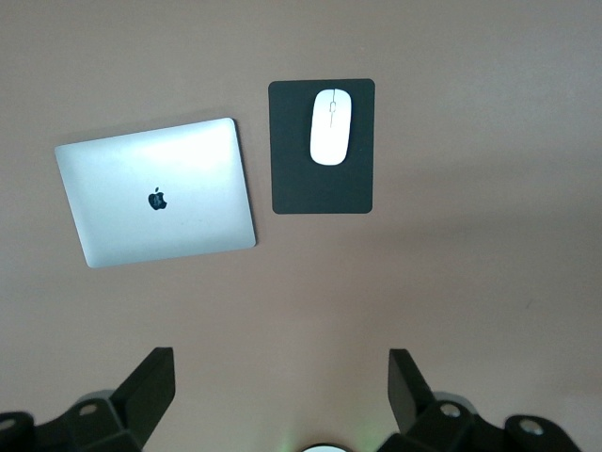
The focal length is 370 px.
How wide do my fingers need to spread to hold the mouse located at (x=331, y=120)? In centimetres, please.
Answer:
approximately 5.7 centimetres
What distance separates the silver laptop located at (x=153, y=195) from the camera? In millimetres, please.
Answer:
approximately 601 millimetres
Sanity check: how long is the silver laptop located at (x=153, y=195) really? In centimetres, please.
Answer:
approximately 30.4 centimetres
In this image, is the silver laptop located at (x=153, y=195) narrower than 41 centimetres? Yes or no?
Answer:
yes
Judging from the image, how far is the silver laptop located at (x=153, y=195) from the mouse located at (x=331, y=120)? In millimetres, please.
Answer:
approximately 314 millimetres
